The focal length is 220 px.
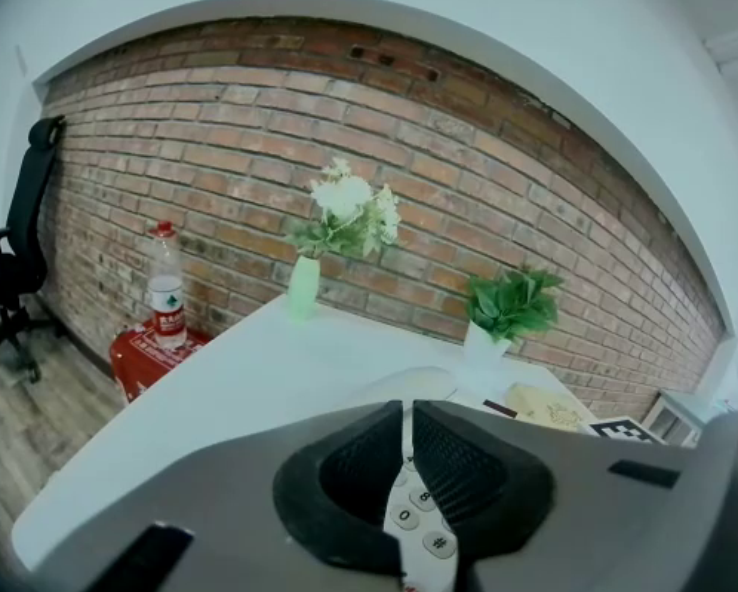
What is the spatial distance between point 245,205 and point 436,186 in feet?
1.54

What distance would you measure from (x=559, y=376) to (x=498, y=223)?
59.1cm

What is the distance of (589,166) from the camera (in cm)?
39.8

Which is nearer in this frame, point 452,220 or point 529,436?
point 529,436

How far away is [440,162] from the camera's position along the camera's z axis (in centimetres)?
45.6

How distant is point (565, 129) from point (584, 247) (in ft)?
1.14

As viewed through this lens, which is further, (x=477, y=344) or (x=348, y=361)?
(x=477, y=344)

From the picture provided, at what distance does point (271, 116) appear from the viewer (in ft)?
1.48

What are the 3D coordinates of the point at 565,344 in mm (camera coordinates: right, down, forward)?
(634, 168, 556)

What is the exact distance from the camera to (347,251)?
415 millimetres

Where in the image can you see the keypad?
(429, 543)

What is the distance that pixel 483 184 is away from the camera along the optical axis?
0.46 metres

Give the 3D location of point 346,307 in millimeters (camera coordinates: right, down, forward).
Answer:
(-58, 30, 569)

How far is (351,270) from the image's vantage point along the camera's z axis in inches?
21.35

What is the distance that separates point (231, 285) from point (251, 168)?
305 millimetres

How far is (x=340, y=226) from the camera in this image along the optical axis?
334mm

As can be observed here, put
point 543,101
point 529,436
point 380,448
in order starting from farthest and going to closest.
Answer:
1. point 543,101
2. point 380,448
3. point 529,436

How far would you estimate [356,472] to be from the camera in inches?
2.82
